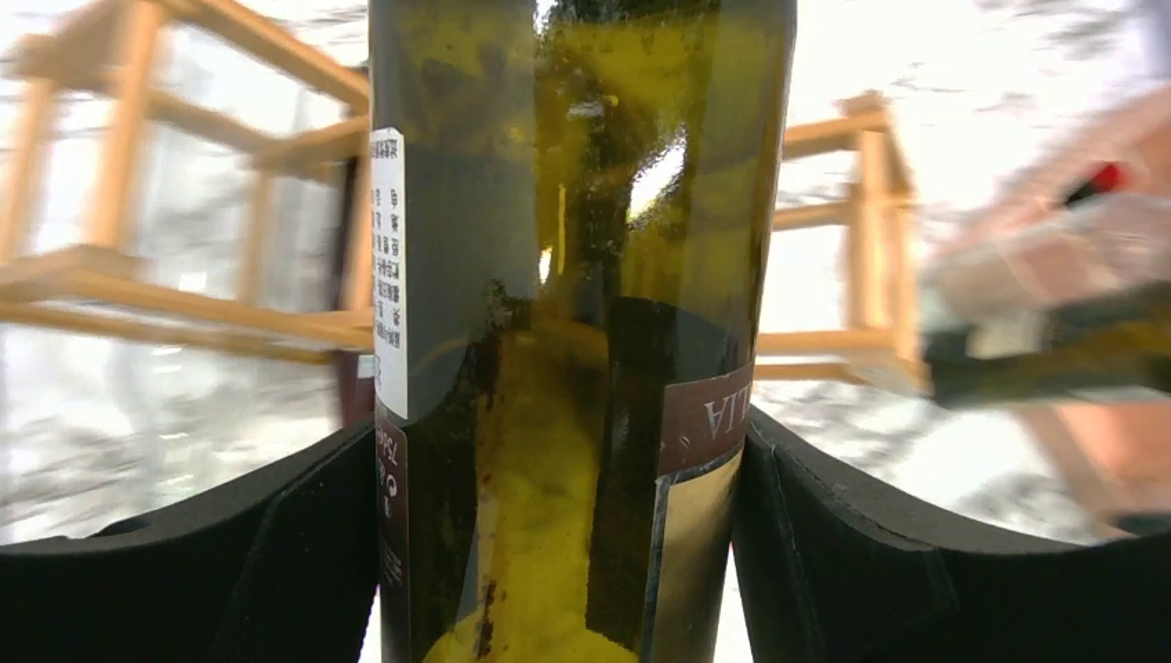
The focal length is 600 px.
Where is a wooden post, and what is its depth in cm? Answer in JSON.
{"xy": [35, 125], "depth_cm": 26.8}
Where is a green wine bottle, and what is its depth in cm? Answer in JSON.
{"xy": [579, 123], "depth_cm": 7.3}
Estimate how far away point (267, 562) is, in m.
0.078
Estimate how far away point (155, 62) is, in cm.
21.9
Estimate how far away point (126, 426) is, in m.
0.396
